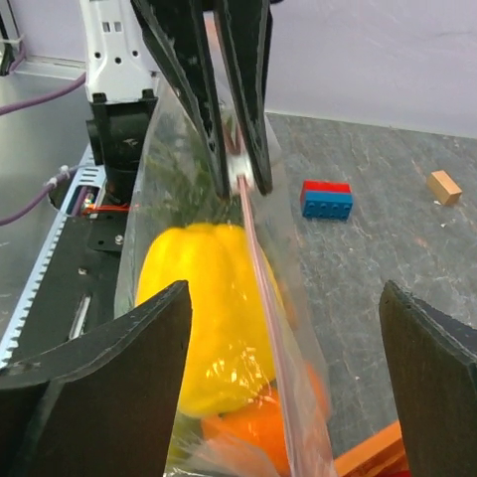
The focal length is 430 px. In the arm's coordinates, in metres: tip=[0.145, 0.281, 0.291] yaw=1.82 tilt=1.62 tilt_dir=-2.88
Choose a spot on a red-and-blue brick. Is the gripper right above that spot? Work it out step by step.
Red-and-blue brick: pixel (327, 198)
Spot straight below the gripper: (263, 360)
Gap right in the picture ≈ 0.096 m
Gap up in the picture ≈ 0.333 m
Picture right, in the arm's axes = (cos(yaw), sin(yaw)) = (cos(1.82), sin(1.82)) = (-0.247, 0.969)
Picture up, in the arm's axes = (-sin(yaw), cos(yaw)) = (-0.969, -0.247)
Move = gap right × picture right + gap up × picture up = 0.096 × (-0.247, 0.969) + 0.333 × (-0.969, -0.247) = (-0.346, 0.011) m
Goal = tip + move = (0.145, 0.281) + (-0.346, 0.011) = (-0.201, 0.292) m
Length of the move = √((-0.346)² + 0.011²) = 0.346 m
Lined up (within 0.02 m)? 0.346 ≥ 0.02, so no
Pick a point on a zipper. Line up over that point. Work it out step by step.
Zipper: pixel (257, 262)
Spot straight below the gripper: (263, 360)
Gap right in the picture ≈ -0.011 m
Gap up in the picture ≈ 0.006 m
Picture right, in the arm's axes = (cos(yaw), sin(yaw)) = (cos(1.82), sin(1.82)) = (-0.247, 0.969)
Picture up, in the arm's axes = (-sin(yaw), cos(yaw)) = (-0.969, -0.247)
Move = gap right × picture right + gap up × picture up = -0.011 × (-0.247, 0.969) + 0.006 × (-0.969, -0.247) = (-0.003, -0.012) m
Goal = tip + move = (0.145, 0.281) + (-0.003, -0.012) = (0.142, 0.269) m
Length of the move = √((-0.003)² + (-0.012)²) = 0.012 m
Lined up before the move (within 0.02 m)? 0.012 < 0.02, so yes
